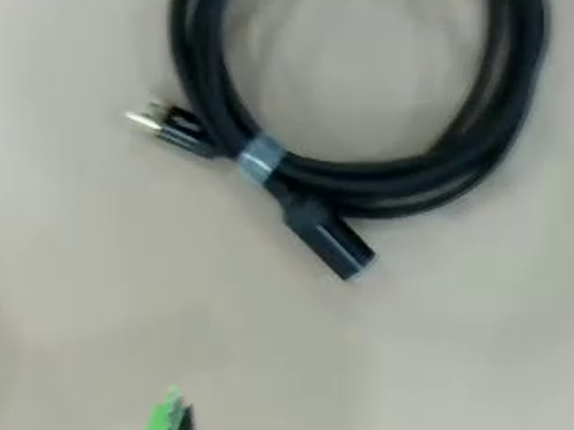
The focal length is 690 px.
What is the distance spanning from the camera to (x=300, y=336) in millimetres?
252

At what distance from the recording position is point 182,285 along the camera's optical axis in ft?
0.83

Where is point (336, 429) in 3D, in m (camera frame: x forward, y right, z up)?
(0.254, 0.018, -0.082)

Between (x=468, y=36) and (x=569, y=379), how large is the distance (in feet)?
0.45

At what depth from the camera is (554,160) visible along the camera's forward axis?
0.24 meters

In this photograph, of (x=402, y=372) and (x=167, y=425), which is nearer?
(x=167, y=425)

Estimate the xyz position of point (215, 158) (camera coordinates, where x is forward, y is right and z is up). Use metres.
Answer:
(0.246, -0.026, 0.020)

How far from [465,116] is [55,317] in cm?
17.3

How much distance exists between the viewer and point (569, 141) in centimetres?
24.2

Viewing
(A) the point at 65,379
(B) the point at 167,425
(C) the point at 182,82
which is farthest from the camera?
(A) the point at 65,379

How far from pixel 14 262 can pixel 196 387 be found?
0.283 ft

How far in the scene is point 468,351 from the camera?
0.25 metres

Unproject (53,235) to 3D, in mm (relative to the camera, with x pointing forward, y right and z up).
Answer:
(255, -90, -7)

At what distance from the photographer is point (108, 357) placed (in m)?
0.26

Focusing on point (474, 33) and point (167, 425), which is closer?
point (167, 425)

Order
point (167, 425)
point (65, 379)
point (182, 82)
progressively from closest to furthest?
point (167, 425) → point (182, 82) → point (65, 379)

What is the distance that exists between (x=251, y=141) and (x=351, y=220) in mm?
47

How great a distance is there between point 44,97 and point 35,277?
0.07 metres

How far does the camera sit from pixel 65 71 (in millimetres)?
251

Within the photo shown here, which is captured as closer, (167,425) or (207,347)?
(167,425)

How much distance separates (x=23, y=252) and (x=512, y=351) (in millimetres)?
192

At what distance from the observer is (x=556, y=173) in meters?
0.24

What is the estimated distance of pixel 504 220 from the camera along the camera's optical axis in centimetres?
24.5
